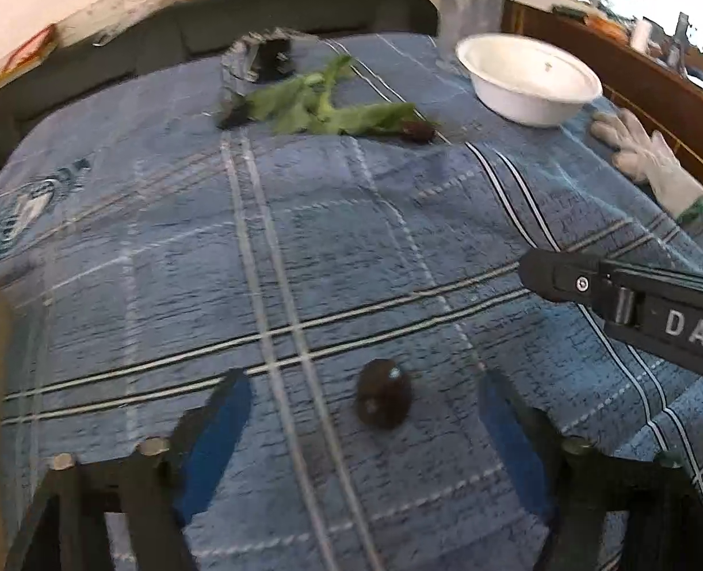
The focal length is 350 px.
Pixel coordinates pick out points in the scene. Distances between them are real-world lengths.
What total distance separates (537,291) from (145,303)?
18.5cm

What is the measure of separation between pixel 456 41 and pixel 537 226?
0.305 metres

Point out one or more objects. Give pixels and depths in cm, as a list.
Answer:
- dark round fruit (383,400): 11.7 cm

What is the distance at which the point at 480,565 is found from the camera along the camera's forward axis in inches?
3.51

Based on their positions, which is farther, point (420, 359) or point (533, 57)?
point (533, 57)

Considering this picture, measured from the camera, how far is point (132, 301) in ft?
0.531

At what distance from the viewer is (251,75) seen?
0.334 metres

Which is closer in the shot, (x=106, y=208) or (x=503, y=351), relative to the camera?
(x=503, y=351)

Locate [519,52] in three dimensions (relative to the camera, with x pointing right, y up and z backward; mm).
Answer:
(181, 255, -294)

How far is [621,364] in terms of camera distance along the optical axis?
133 mm

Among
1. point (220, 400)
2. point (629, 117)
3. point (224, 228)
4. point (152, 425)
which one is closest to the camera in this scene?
point (220, 400)

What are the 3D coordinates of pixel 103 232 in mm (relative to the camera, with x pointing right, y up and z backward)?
(-161, 33, -187)

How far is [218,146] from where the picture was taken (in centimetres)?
22.4

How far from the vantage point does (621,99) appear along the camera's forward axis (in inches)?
19.37

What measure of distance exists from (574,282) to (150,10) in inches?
54.04

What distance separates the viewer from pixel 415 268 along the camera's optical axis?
0.172 metres

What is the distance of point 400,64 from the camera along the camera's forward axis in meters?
0.373

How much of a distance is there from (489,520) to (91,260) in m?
0.241
